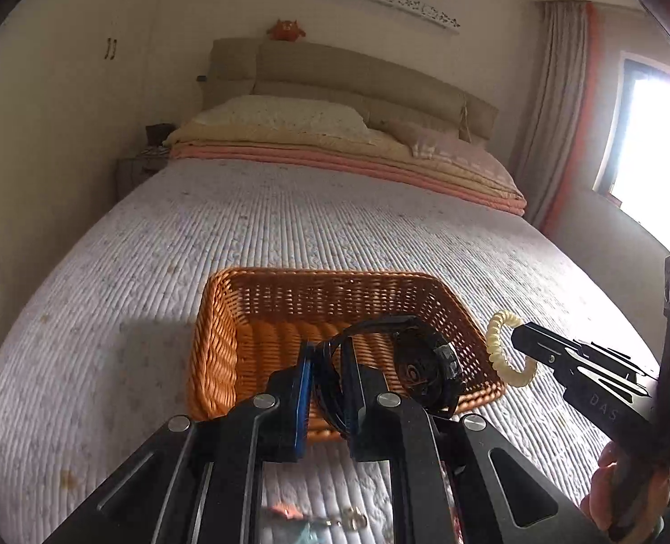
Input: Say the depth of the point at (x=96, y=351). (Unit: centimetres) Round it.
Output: 21 centimetres, roughly.
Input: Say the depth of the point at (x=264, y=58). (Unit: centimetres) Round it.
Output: 116 centimetres, roughly.
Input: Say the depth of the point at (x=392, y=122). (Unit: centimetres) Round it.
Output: 128 centimetres, roughly.
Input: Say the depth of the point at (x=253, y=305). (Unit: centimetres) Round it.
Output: 30 centimetres, roughly.
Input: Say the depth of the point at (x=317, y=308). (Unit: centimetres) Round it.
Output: 32 centimetres, roughly.
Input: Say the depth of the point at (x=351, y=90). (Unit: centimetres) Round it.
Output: 134 centimetres, roughly.
